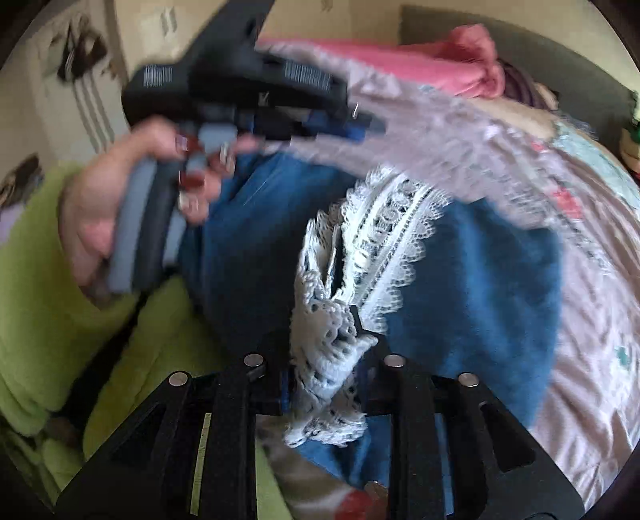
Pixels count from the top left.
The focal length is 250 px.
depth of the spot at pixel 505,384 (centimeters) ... 10
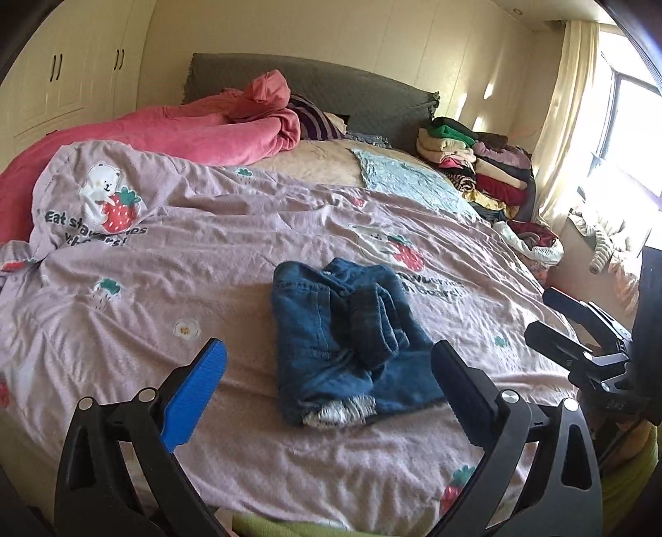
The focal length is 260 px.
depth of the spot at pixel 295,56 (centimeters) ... 158
